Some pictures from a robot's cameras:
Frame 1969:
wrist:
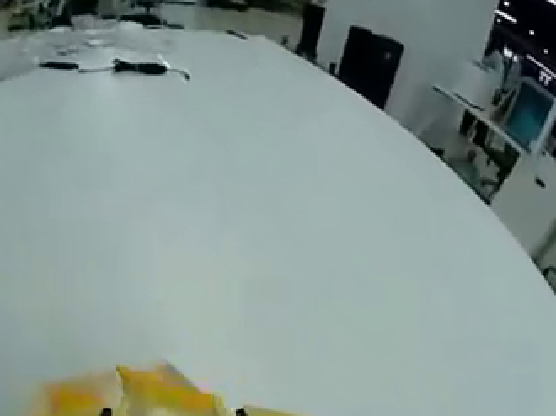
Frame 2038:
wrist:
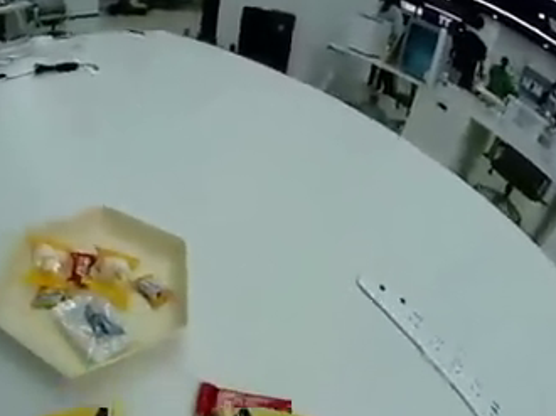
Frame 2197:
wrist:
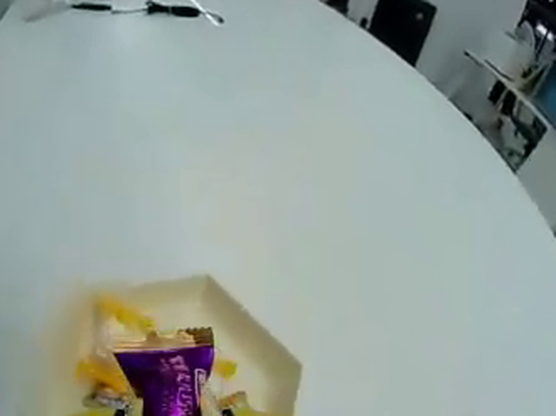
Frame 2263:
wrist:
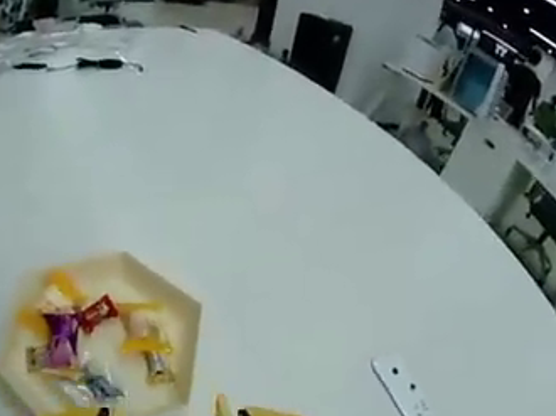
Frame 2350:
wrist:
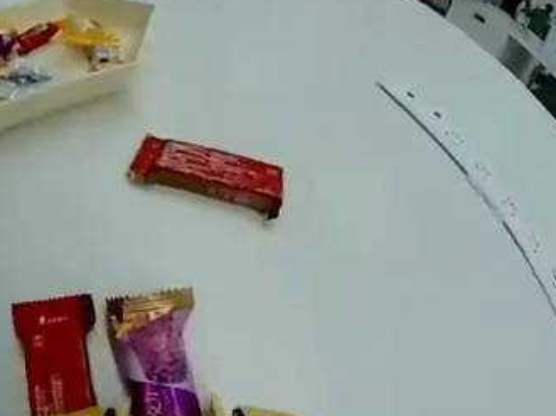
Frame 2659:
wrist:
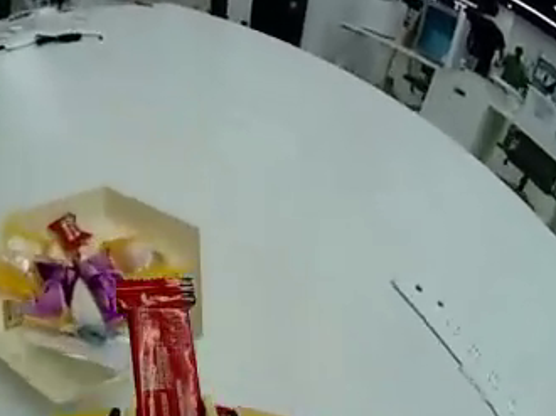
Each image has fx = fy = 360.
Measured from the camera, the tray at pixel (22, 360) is 8 inches away.
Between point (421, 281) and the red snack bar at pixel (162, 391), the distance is 14 inches.
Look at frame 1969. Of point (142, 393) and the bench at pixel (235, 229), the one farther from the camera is the bench at pixel (235, 229).
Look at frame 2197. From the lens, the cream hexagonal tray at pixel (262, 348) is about 11 inches away.
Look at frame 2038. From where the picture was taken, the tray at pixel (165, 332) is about 12 inches away.
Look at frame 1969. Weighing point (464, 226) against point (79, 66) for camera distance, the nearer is point (464, 226).
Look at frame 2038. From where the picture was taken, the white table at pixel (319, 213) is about 22 inches away.
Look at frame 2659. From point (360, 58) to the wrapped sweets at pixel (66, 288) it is 112 inches.
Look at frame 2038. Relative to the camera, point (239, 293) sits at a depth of 15 inches.
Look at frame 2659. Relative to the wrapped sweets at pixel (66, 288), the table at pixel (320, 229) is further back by 7 inches.
